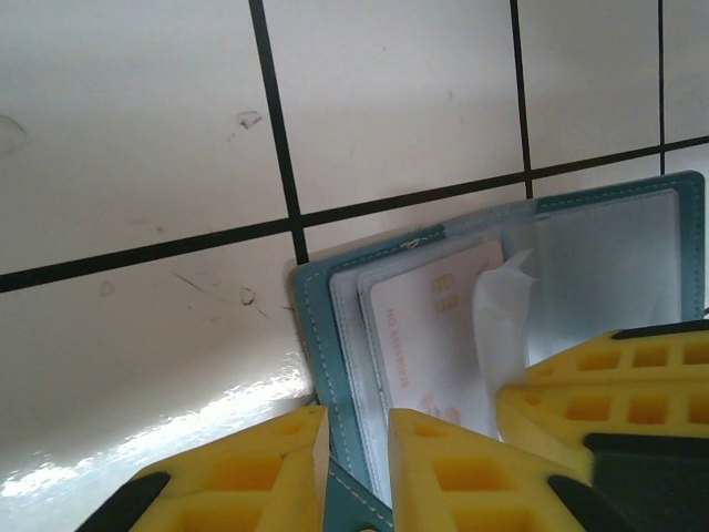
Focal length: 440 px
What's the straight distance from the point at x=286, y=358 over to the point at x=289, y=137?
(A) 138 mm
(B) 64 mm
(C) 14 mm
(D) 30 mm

(B)

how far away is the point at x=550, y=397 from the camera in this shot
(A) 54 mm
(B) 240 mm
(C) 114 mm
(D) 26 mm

(C)

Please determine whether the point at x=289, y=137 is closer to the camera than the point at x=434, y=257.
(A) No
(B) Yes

(B)

